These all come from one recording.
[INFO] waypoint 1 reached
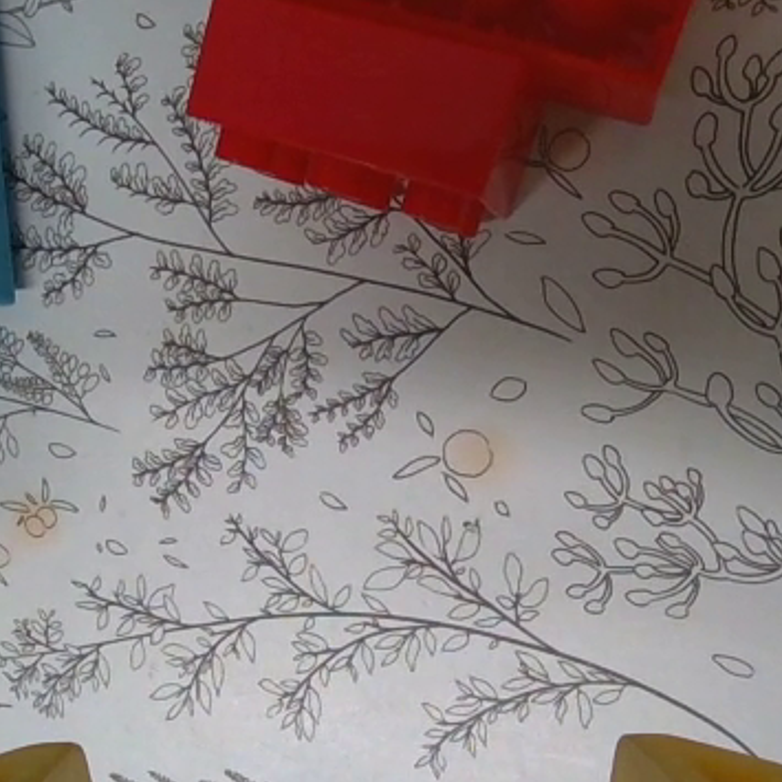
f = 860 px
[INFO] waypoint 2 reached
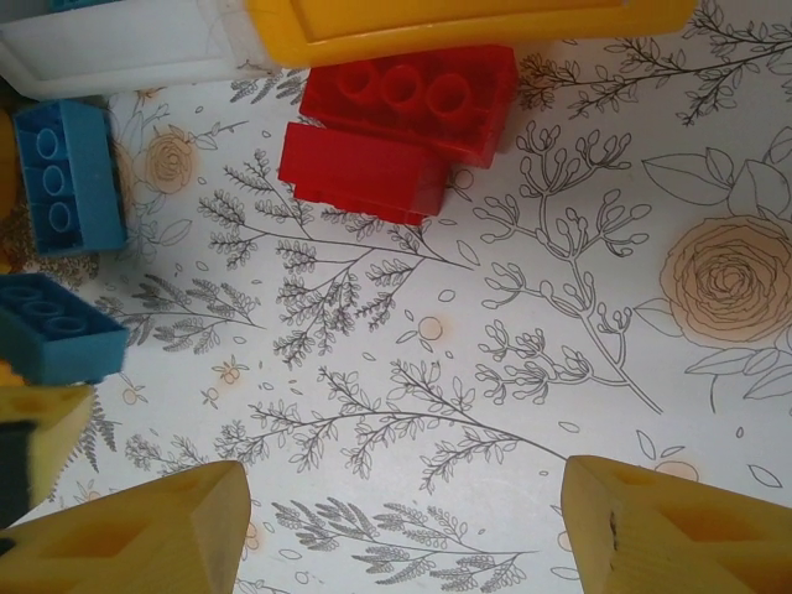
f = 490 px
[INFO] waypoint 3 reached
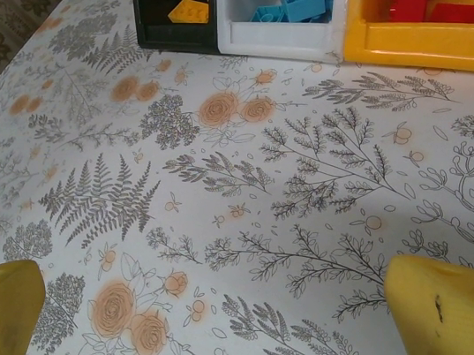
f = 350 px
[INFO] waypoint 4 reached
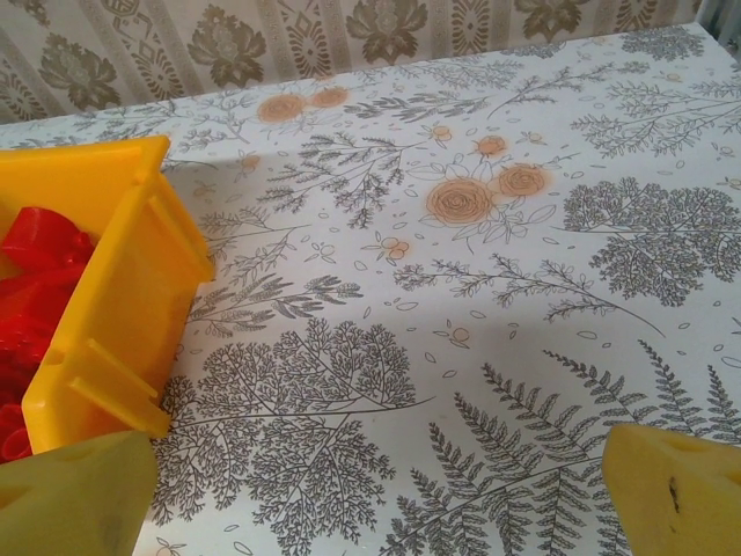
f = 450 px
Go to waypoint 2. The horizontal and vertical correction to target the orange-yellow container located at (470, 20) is 0.019 m to the right and 0.085 m up.
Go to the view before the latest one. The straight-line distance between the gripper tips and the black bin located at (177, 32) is 0.313 m.
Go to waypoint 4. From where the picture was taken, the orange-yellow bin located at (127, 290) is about 0.190 m away.
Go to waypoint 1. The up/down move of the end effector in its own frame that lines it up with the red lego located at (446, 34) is 0.074 m up.
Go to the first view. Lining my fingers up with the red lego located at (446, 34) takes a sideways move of 0.015 m to the right.
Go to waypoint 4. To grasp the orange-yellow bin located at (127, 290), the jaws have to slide left.
